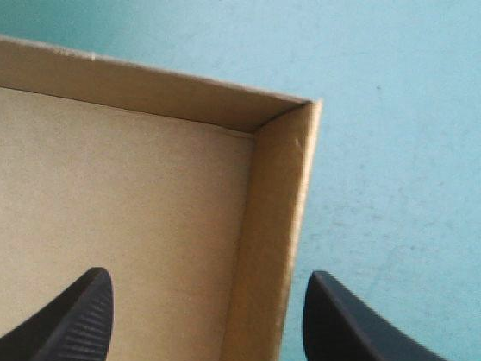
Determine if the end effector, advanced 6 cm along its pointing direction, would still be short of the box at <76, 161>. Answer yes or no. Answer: Yes.
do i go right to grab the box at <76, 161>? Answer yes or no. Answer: No.
